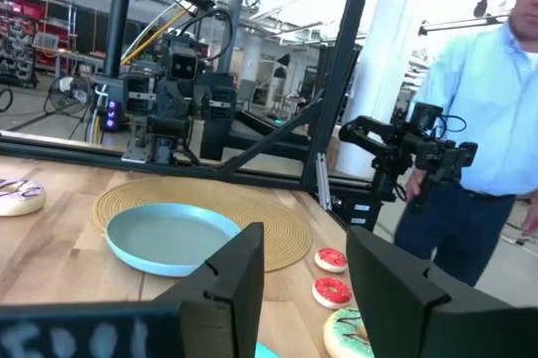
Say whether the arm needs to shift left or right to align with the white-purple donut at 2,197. Should be left.
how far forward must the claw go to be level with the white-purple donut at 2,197 9.0 inches from the fingertips.
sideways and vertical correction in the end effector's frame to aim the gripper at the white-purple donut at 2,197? Move 12.6 inches to the left and 3.2 inches down.
